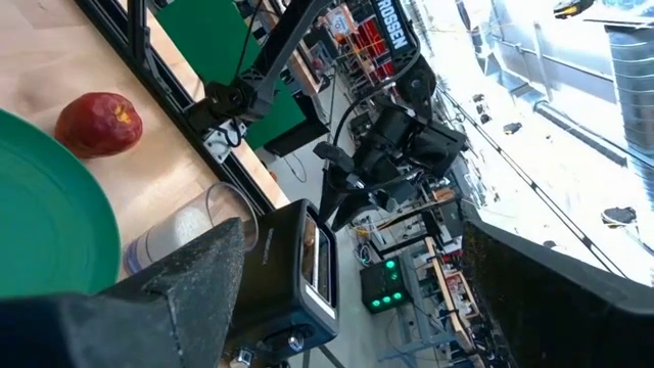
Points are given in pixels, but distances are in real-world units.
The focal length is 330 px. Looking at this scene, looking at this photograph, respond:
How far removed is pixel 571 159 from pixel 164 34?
4.831 m

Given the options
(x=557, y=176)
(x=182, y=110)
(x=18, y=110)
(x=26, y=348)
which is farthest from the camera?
(x=557, y=176)

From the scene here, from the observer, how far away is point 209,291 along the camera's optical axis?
0.079 meters

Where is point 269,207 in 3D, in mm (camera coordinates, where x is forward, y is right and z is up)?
(732, -120, -51)

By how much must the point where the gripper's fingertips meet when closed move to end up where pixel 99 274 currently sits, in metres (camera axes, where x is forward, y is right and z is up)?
(0.220, -0.234, -0.072)

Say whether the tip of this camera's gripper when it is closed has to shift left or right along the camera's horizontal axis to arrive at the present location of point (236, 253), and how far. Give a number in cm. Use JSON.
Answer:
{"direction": "left", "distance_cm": 3.6}

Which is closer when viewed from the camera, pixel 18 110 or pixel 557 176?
pixel 18 110

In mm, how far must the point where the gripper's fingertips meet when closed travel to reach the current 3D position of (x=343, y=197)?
392

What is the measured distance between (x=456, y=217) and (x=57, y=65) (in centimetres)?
364.6

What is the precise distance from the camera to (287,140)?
8.338 ft

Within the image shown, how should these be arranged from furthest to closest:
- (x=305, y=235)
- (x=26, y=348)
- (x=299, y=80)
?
(x=299, y=80), (x=305, y=235), (x=26, y=348)

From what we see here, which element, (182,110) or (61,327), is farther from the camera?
(182,110)

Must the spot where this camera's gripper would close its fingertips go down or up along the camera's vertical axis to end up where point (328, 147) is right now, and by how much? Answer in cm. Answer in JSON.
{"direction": "up", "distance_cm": 6.8}

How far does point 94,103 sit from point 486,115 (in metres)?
5.312

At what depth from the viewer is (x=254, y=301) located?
429 mm

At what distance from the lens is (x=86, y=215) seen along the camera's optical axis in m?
0.347

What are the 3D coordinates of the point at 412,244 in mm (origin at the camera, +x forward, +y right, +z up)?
(3788, 999, -695)

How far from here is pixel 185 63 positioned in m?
0.712

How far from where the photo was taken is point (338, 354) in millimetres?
2390

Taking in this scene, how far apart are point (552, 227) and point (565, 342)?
16.121ft

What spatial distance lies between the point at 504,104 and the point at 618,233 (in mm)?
2159

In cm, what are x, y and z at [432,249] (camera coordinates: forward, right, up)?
(347.7, 113.1, -69.2)

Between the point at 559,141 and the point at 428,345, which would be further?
the point at 559,141

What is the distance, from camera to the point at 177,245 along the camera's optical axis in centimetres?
36.2

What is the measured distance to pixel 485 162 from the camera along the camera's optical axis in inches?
186.64

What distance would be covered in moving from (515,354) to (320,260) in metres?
0.440

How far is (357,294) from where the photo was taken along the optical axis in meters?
3.180
